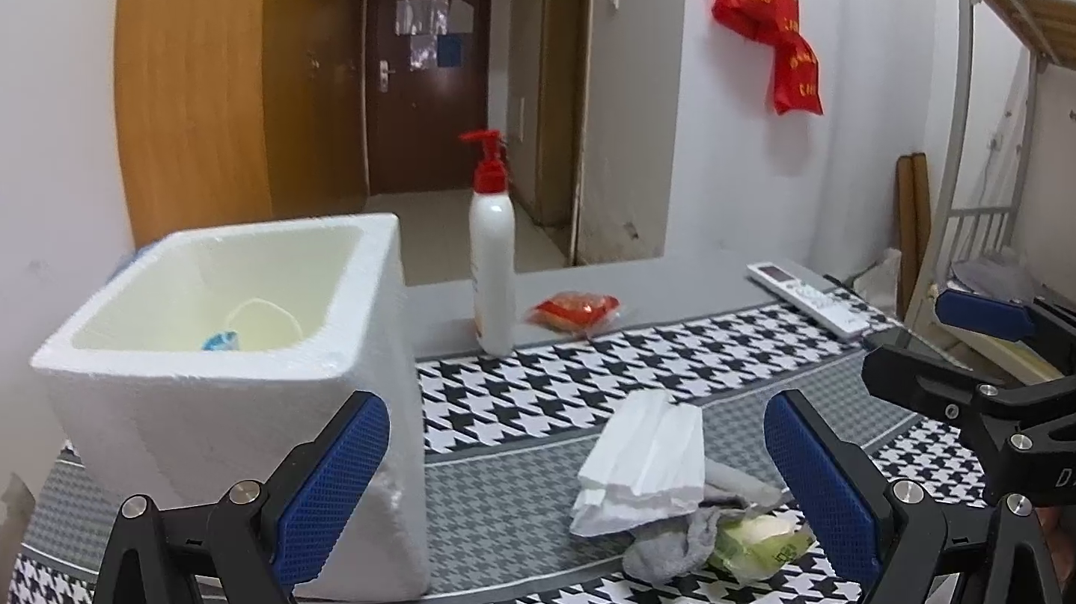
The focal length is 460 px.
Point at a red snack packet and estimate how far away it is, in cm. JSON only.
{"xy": [576, 312], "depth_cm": 45.4}
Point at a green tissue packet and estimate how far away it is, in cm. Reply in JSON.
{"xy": [763, 540], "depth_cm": 18.9}
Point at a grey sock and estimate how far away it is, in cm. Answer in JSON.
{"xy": [673, 544], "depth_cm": 20.0}
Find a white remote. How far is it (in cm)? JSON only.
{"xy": [812, 297], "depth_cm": 50.4}
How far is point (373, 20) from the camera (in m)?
3.068
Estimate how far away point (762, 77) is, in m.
1.422
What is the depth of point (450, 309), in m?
0.488
